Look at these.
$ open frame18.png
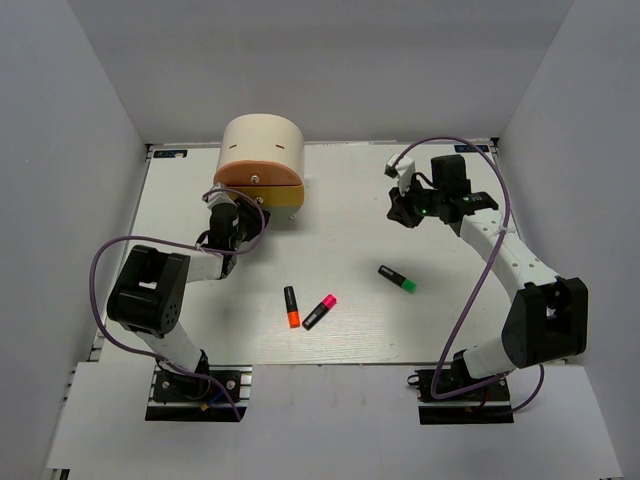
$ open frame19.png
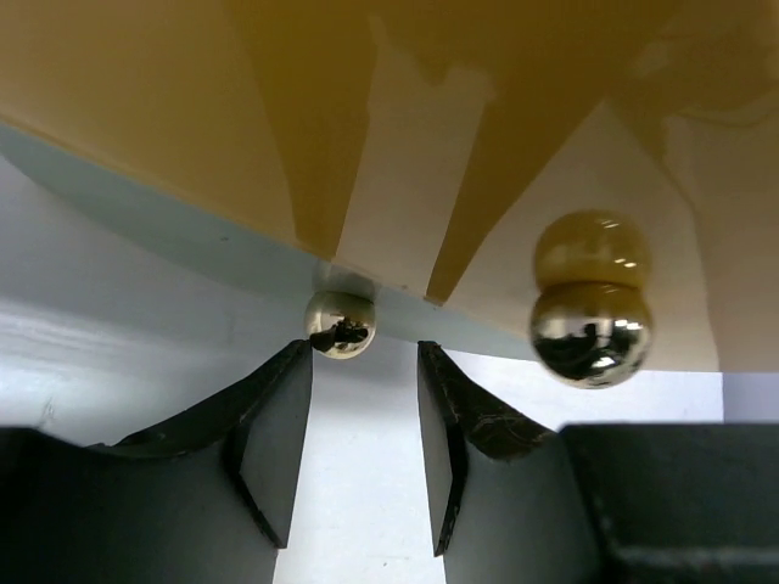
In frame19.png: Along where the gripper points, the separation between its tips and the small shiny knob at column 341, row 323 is 0.7 centimetres.
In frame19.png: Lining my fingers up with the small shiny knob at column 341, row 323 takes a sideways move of 0.7 centimetres left.
